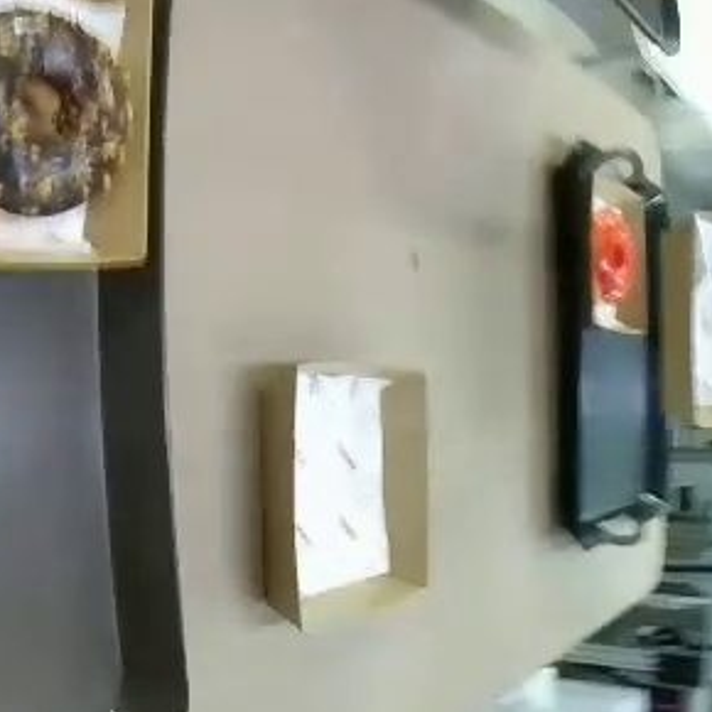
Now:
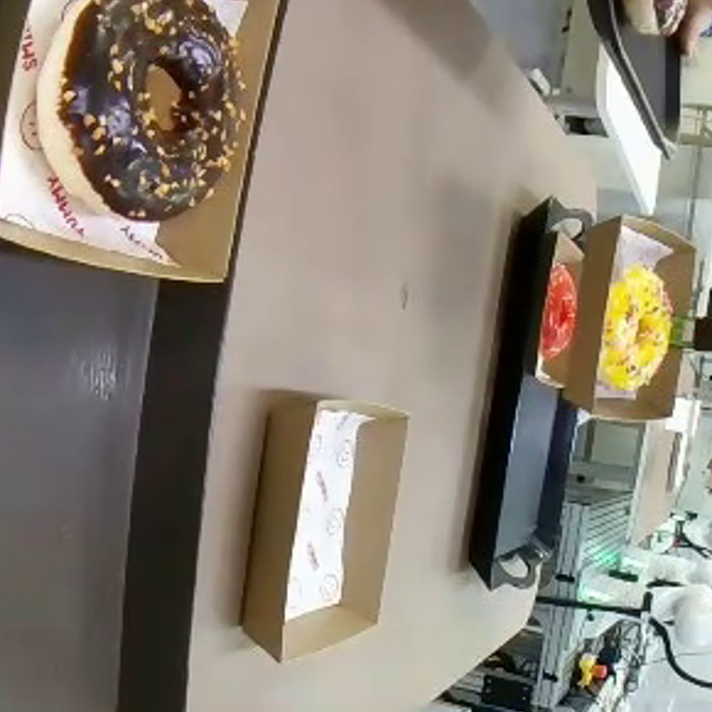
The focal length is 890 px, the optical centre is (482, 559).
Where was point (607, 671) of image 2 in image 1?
out of view
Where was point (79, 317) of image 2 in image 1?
[13, 319]
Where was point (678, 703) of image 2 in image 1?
out of view
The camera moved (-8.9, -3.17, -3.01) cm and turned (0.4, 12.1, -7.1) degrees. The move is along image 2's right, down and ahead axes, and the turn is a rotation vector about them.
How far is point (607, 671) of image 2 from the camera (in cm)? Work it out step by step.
In image 1: out of view, so can't triangulate
Depth by eye ≈ 308.3 cm
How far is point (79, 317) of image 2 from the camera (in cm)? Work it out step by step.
In image 1: (13, 319)
Lens distortion: too large to triangulate
Depth by eye ≈ 30.6 cm
